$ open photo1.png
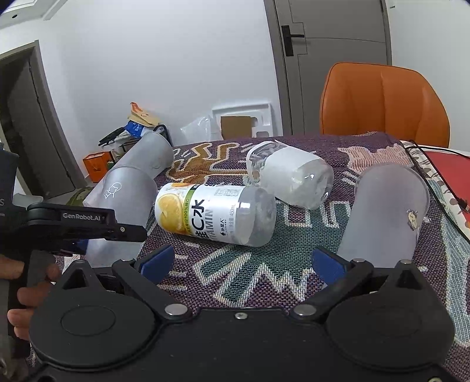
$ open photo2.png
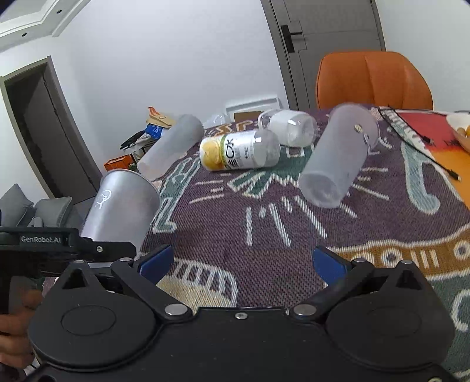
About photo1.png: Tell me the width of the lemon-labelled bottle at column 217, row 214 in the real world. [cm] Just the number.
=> 5.7
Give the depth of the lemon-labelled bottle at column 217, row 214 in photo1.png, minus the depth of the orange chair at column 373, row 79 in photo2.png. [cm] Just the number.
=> -42.3
